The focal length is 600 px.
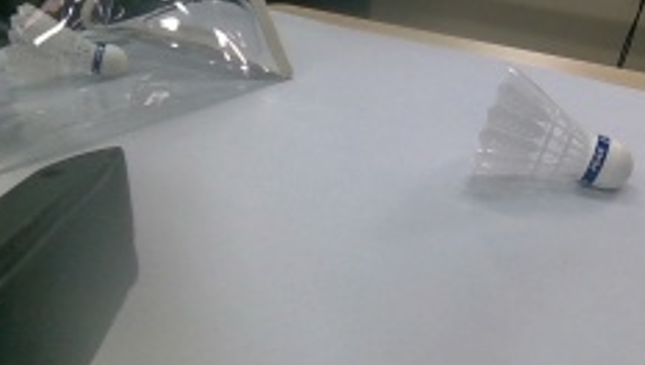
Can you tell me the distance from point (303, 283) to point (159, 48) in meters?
0.258

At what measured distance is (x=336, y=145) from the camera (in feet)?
1.191

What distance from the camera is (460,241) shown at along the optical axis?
26.9 cm

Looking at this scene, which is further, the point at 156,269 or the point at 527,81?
the point at 527,81

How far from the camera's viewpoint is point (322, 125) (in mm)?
391

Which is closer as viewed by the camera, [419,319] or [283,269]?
[419,319]

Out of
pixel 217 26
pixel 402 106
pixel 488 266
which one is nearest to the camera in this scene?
pixel 488 266

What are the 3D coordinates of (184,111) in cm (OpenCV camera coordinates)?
(-9.4, -4.9, 42.0)

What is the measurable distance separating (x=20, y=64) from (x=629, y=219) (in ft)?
1.200

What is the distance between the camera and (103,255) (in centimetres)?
8.3

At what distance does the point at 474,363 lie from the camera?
20.8cm

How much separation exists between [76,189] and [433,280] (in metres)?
0.190

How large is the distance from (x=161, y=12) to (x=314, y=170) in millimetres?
186

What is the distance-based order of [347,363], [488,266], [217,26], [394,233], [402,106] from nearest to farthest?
1. [347,363]
2. [488,266]
3. [394,233]
4. [402,106]
5. [217,26]

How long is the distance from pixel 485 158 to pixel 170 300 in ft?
0.571

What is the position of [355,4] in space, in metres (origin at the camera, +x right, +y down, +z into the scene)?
(0.075, -0.394, 1.298)

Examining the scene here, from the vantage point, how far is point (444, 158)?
0.341 m

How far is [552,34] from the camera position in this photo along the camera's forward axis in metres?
1.445

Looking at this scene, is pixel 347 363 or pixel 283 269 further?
pixel 283 269

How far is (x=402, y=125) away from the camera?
0.385 metres

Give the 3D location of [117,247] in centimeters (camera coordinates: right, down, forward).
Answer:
(-2.8, 0.9, 8.6)

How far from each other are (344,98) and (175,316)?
0.232 meters

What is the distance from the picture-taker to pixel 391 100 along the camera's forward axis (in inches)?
16.53
